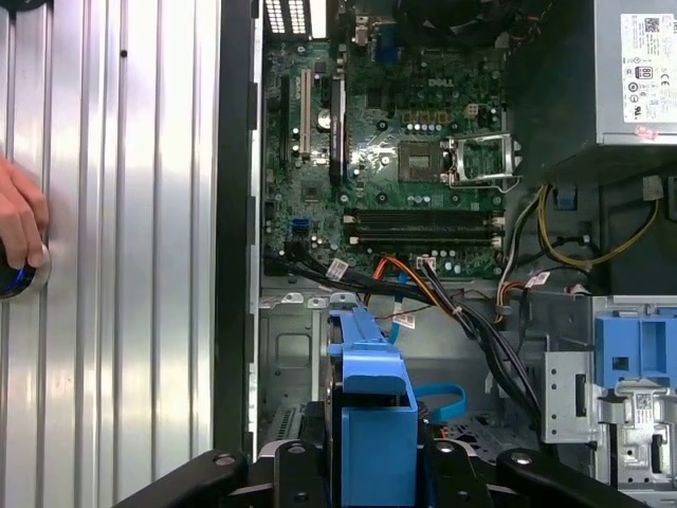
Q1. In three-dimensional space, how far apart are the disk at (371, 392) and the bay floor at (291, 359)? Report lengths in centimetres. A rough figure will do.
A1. roughly 33 cm

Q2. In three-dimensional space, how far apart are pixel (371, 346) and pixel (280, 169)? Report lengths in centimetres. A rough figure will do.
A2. roughly 32 cm

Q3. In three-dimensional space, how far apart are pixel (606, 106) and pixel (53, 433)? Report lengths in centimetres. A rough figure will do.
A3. roughly 58 cm

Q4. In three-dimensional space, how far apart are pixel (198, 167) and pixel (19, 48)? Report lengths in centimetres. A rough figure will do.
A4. roughly 24 cm

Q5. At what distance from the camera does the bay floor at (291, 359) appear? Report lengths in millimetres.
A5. Estimated at 439 mm.

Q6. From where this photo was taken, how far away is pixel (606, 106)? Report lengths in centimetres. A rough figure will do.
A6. About 29 cm.

